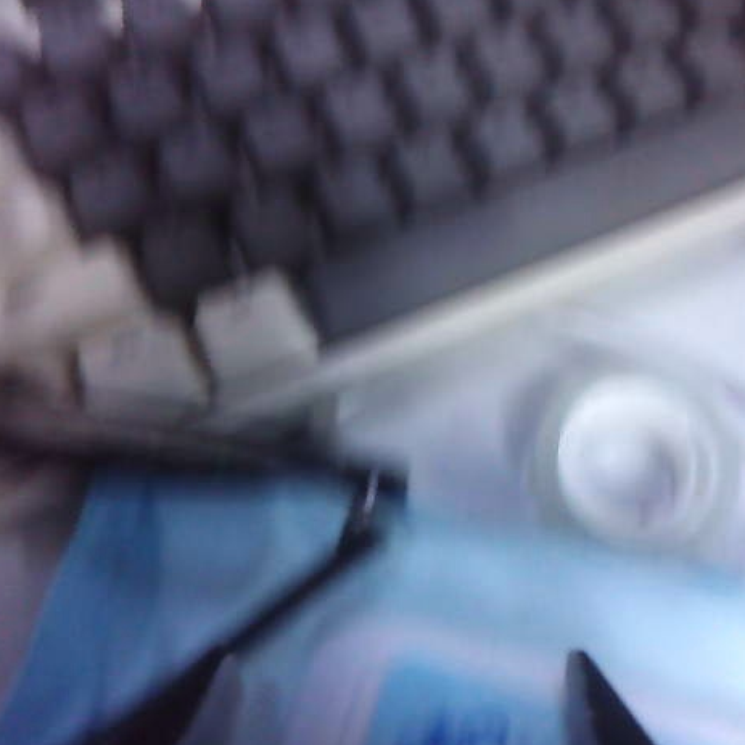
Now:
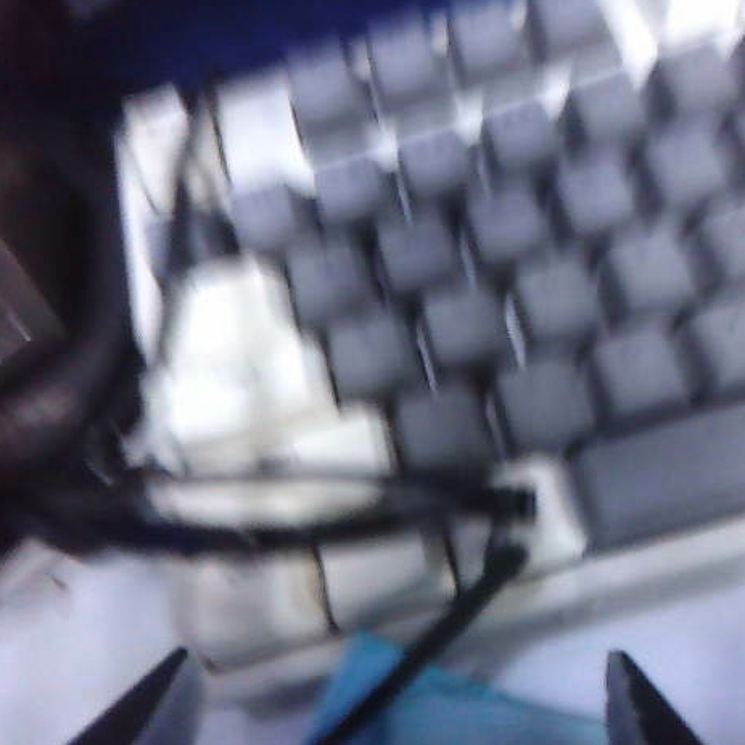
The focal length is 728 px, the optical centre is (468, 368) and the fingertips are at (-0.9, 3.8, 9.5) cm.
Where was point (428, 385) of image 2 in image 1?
[170, 222]
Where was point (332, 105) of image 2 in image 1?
out of view
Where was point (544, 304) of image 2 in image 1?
[271, 147]
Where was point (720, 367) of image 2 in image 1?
[418, 193]
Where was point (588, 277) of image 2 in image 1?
[308, 123]
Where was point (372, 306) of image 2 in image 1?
[108, 155]
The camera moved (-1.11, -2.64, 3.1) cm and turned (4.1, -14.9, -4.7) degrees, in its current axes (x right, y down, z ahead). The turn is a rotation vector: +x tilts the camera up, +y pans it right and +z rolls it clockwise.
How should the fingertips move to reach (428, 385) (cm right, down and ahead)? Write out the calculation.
Same point in image 1: (170, 222)
Lens distortion: small
Corrected for the turn = (170, 222) rotated by (-4.1, 14.9, 4.7) degrees = (386, 269)
Parallax in y = 269 - 385 = -116 px
Pixels from centre = 269 - 368 = -99 px
Depth = (focal length * move down - pixels from centre * move ahead) / parallax = (728 * (-2.64) - (-99) * 3.1) / (-116) = (-1921.92 - (-306.9)) / (-116) = -1615.02 / (-116) = 13.9 cm
Right of the camera = (x - centre x) * depth / focal length = (428 - 468) * 13.9 / 728 = -0.8 cm
Down from the camera = (y - centre y) * depth / focal length = (385 - 368) * 13.9 / 728 = 0.3 cm
Offset = (right, down, depth) - fingertips = (-0.8, 0.3, 13.9) - (-0.9, 3.8, 9.5) = (0.1, -3.5, 4.4) cm
Would closing now pinch that exact spot? no
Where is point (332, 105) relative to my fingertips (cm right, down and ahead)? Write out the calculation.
Same point in image 1: out of view, so can't triangulate
Depth: about 16.6 cm
Right of the camera = (x - centre x) * depth / focal length = (332 - 468) * 16.6 / 728 = -3.1 cm
Down from the camera = (y - centre y) * depth / focal length = (105 - 368) * 16.6 / 728 = -6.0 cm
Offset = (right, down, depth) - fingertips = (-3.1, -6.0, 16.6) - (-0.9, 3.8, 9.5) = (-2.2, -9.8, 7.1) cm
Would closing now pinch that exact spot? no
